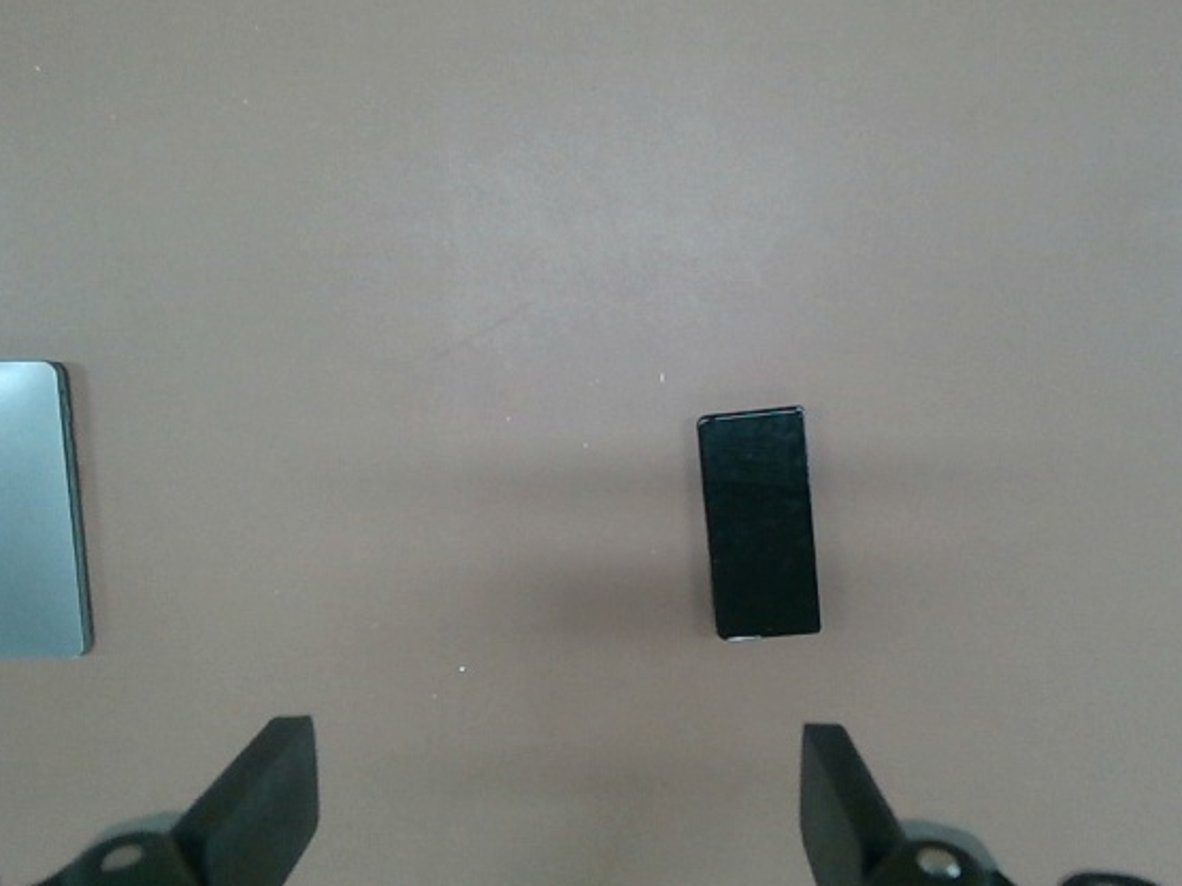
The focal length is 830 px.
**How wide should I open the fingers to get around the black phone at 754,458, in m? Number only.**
0.069

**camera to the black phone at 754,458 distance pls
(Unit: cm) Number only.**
55.4

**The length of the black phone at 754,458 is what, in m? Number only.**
0.154

